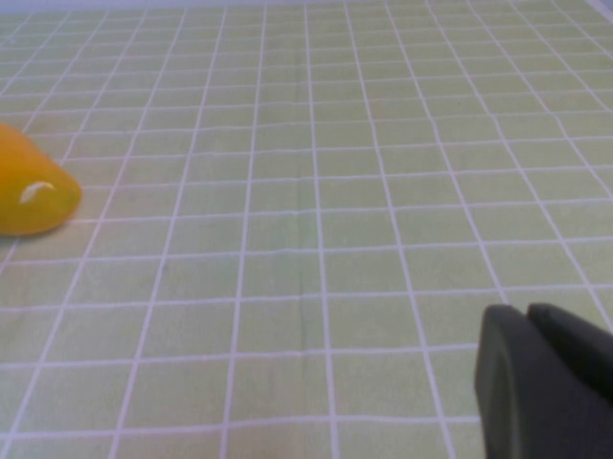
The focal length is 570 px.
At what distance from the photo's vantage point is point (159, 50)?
655mm

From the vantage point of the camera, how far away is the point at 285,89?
575 millimetres

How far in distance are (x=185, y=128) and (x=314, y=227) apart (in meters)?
0.181

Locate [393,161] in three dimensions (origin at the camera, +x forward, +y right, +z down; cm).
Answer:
(46.9, 7.7, -6.1)

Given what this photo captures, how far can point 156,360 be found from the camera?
1.026 ft

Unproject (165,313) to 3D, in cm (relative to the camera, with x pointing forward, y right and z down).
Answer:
(33.9, -7.8, 4.5)

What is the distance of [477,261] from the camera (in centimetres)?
37.3

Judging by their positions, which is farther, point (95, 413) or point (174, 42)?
point (174, 42)

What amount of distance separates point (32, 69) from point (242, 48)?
0.741ft

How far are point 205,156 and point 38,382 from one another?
0.762 feet

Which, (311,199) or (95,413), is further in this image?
(311,199)

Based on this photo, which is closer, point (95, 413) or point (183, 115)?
point (95, 413)

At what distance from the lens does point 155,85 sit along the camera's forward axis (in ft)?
1.911

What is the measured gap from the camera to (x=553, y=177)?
0.449 meters

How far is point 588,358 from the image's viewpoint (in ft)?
0.305

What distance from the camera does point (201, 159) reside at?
0.472 m

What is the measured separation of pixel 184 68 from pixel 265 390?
423 millimetres

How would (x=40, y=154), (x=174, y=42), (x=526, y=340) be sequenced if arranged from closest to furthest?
(x=526, y=340), (x=40, y=154), (x=174, y=42)

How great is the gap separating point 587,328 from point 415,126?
0.430 metres

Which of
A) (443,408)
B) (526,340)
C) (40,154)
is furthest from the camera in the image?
(40,154)

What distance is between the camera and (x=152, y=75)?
0.602 m

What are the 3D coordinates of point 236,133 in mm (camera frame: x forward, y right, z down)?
(505, -54, -91)

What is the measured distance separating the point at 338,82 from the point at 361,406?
0.385 m
